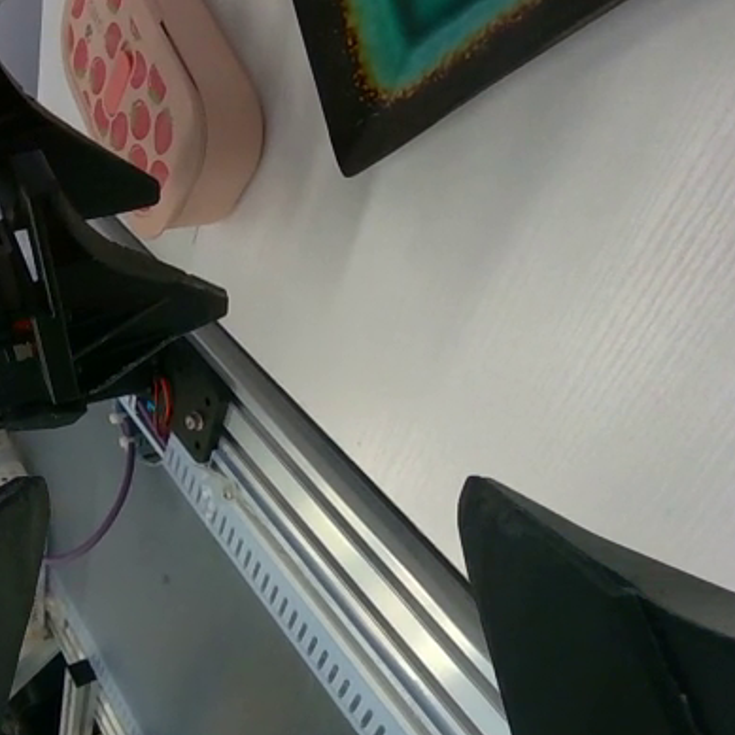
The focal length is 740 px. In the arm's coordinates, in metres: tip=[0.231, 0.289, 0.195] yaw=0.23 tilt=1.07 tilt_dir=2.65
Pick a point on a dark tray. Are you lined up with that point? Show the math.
Dark tray: pixel (414, 17)
Going straight down, the gripper lands at: (689, 367)
Gap right in the picture ≈ -0.118 m
Gap up in the picture ≈ 0.129 m
Picture right, in the arm's axes = (cos(yaw), sin(yaw)) = (cos(0.23), sin(0.23)) = (0.974, 0.228)
Picture up, in the arm's axes = (-sin(yaw), cos(yaw)) = (-0.228, 0.974)
Move = gap right * picture right + gap up * picture up = -0.118 * (0.974, 0.228) + 0.129 * (-0.228, 0.974) = (-0.144, 0.099) m
Goal = tip + move = (0.231, 0.289) + (-0.144, 0.099) = (0.087, 0.388) m
Distance to move = sqrt((-0.144)^2 + 0.099^2) = 0.175 m
Lined up (within 0.02 m)? 0.175 >= 0.02, so no
